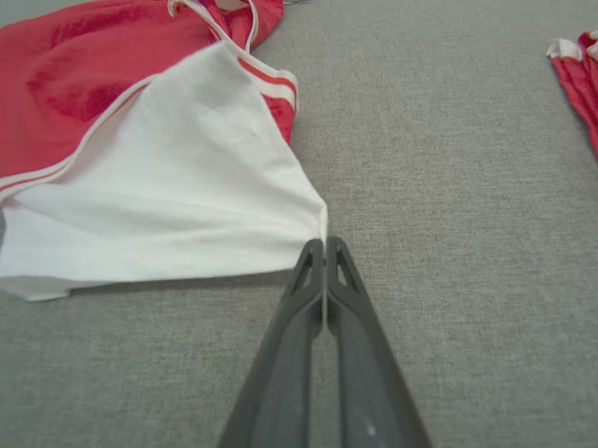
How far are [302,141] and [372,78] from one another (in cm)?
7.4

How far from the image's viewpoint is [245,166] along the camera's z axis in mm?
128

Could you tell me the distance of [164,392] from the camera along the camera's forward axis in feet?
0.342

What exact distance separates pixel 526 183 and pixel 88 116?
0.242 meters

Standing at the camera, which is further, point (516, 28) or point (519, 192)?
point (516, 28)

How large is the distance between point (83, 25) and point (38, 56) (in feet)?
0.165

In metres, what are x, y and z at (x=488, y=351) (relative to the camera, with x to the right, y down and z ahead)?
(0.065, 0.044, 0.101)

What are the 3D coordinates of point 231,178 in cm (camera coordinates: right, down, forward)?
(-2.8, -1.9, 13.1)

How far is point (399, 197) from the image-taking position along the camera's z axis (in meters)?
0.137

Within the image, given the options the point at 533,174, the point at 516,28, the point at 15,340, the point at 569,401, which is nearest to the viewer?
the point at 569,401

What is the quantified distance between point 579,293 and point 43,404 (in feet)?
0.646

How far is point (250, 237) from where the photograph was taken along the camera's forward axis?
0.405ft

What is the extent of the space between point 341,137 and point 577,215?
0.368 feet

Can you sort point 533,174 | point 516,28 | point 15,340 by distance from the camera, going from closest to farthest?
1. point 15,340
2. point 533,174
3. point 516,28

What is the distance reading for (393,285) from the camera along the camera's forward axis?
0.116 meters

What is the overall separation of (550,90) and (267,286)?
20.3cm

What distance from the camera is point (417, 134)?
0.159 m

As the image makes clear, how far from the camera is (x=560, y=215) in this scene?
0.125 meters

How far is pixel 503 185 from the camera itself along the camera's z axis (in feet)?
0.446

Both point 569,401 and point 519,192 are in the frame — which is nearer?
point 569,401

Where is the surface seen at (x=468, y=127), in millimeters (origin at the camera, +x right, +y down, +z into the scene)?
(90, -51, 159)

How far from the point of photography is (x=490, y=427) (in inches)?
3.57
